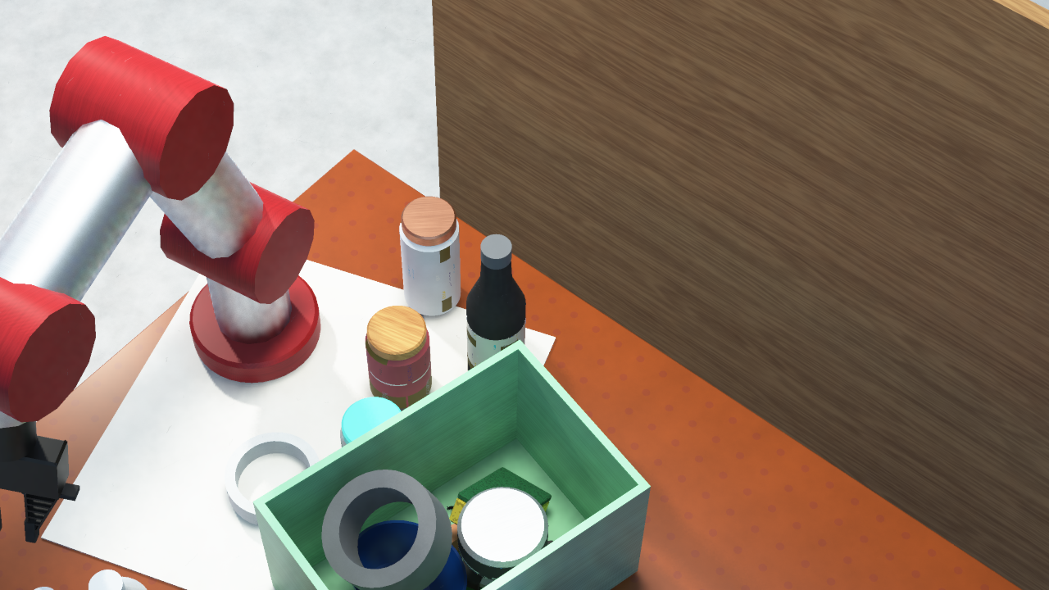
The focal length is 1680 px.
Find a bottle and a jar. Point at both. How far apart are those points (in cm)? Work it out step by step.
Bottle: at (494, 304), depth ≈ 165.4 cm
Jar: at (398, 356), depth ≈ 169.2 cm
Gap across the image ≈ 11.0 cm
Depth gap = 169.2 − 165.4 = 3.8 cm
Distance = √(gap across the image² + depth gap²) = √(11.0² + 3.8²) = 11.6 cm
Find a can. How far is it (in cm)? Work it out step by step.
Position in the image: (501, 530)
Opposite edges: (461, 553), (538, 502)
Size in the image = √((538 − 461)² + (553 − 502)²) = 92 px
Actual size ≈ 8.7 cm
Distance from the camera = focal length × actual size / size in the image = 1680 × 8.7 / 92 = 158.9 cm
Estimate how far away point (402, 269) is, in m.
1.81
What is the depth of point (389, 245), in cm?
190.4
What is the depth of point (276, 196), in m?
1.67
